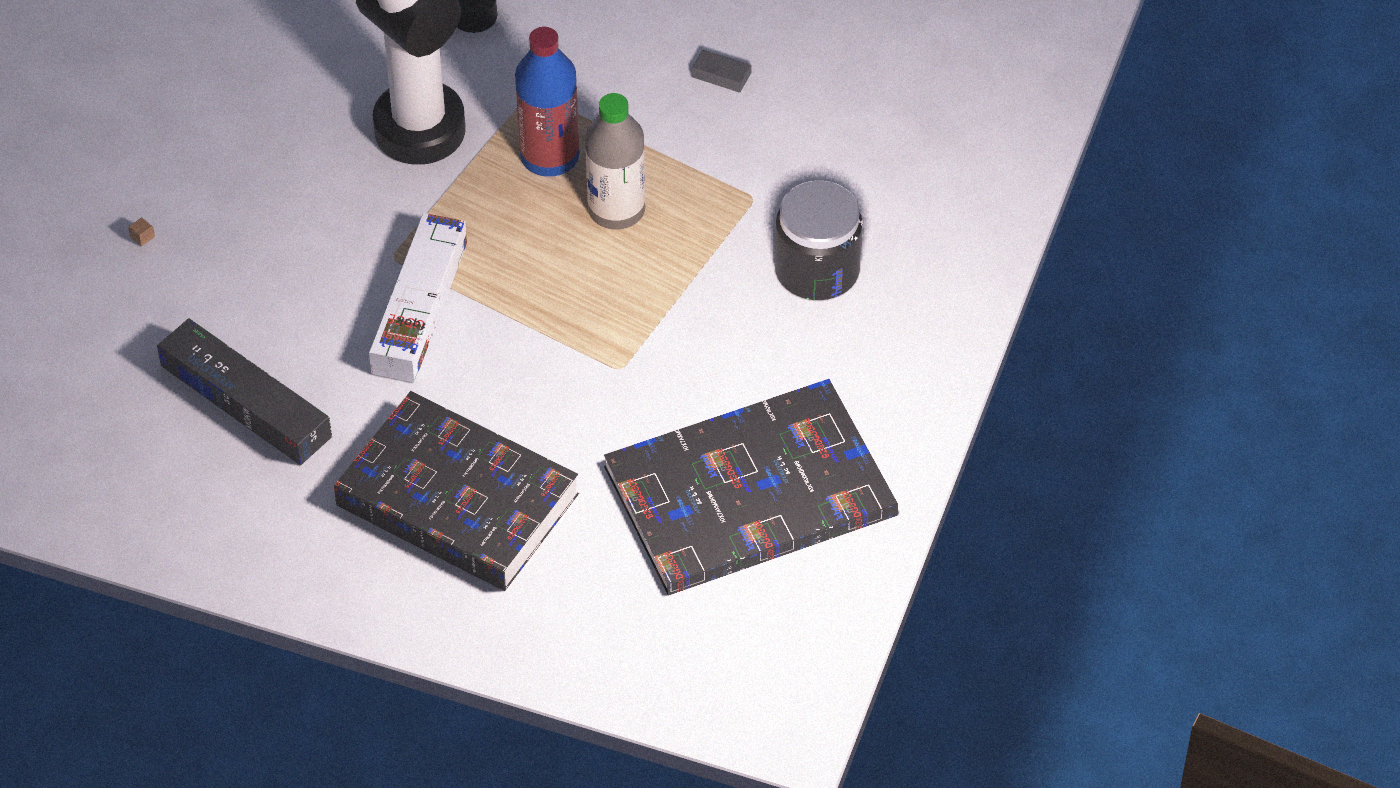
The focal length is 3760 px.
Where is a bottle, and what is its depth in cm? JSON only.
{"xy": [547, 106], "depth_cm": 388.9}
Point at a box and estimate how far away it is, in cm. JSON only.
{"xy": [418, 298], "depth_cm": 383.3}
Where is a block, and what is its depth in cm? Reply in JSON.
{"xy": [141, 231], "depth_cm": 391.3}
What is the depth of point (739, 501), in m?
3.704
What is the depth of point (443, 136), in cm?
397.0
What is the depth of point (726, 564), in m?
3.661
